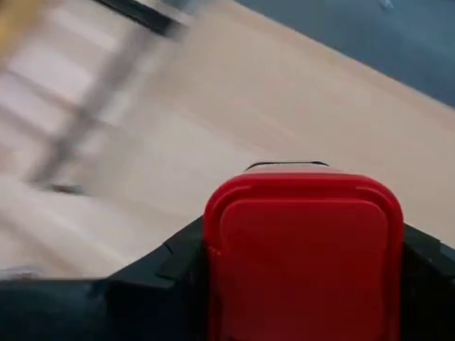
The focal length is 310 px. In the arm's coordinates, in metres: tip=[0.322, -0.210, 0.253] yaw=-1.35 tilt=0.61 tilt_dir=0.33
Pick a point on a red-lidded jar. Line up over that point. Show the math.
Red-lidded jar: at (302, 248)
Going straight down, the gripper lands at: (293, 222)
Gap right in the picture ≈ 0.002 m
Gap up in the picture ≈ -0.010 m
Picture right, in the arm's axes = (cos(yaw), sin(yaw)) = (cos(-1.35), sin(-1.35)) = (0.219, -0.976)
Picture up, in the arm's axes = (-sin(yaw), cos(yaw)) = (0.976, 0.219)
Move = gap right × picture right + gap up × picture up = 0.002 × (0.219, -0.976) + (-0.010) × (0.976, 0.219) = (-0.009, -0.004) m
New position = tip + move = (0.322, -0.210) + (-0.009, -0.004) = (0.313, -0.214) m
Length of the move = √((-0.009)² + (-0.004)²) = 0.010 m
Lined up before moving (within 0.02 m)? 0.010 < 0.02, so yes
